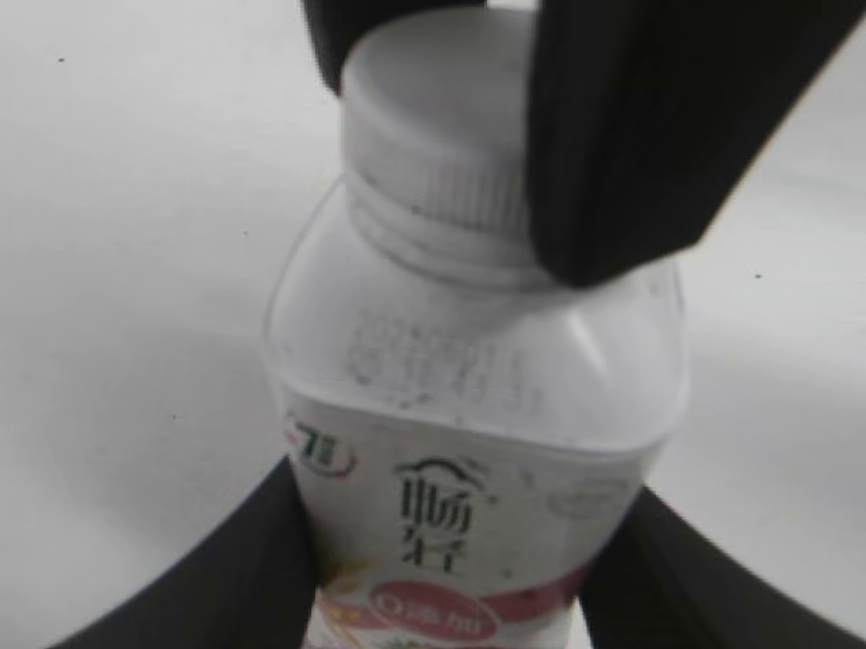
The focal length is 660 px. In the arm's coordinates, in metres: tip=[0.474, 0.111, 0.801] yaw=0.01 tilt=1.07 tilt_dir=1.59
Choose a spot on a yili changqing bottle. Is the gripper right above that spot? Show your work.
Yili changqing bottle: at (475, 448)
Where the gripper would land: (445, 477)
Gap right in the picture ~ 0.003 m
Gap up in the picture ~ -0.017 m (as if seen from straight overhead; perspective puts the point's pixel above the landing spot)
Picture right, in the arm's axes = (cos(yaw), sin(yaw)) = (cos(0.01), sin(0.01)) = (1.000, 0.010)
Picture up, in the arm's axes = (-sin(yaw), cos(yaw)) = (-0.010, 1.000)
Move = gap right * picture right + gap up * picture up = 0.003 * (1.000, 0.010) + (-0.017) * (-0.010, 1.000) = (0.003, -0.017) m
Target = tip + move = (0.474, 0.111) + (0.003, -0.017) = (0.477, 0.094) m
Length of the move = sqrt(0.003**2 + (-0.017)**2) = 0.017 m
Lined up (within 0.02 m)? 0.017 < 0.02, so yes
